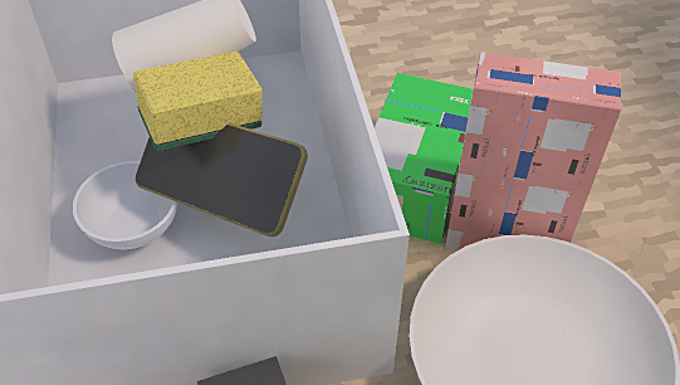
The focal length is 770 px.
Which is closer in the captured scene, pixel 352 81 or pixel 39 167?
pixel 352 81

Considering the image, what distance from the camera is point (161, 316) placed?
0.461 metres

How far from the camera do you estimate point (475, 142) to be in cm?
55.3

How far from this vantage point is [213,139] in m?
0.622

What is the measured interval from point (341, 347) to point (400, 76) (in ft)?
0.887

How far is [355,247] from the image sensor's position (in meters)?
0.447

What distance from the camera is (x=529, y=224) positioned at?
0.607 m

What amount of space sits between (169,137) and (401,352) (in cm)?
24.4

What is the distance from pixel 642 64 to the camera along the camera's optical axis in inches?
31.63

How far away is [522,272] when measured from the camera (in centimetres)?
61.5

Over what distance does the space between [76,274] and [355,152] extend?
25.4 cm

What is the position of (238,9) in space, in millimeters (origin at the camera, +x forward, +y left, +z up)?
(635, 84, 151)

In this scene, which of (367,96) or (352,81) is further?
(367,96)

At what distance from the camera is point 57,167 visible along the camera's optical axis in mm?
705

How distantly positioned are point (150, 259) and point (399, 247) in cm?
26.7

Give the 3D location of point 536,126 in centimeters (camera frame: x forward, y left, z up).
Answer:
(52.9, -13.3, 4.5)
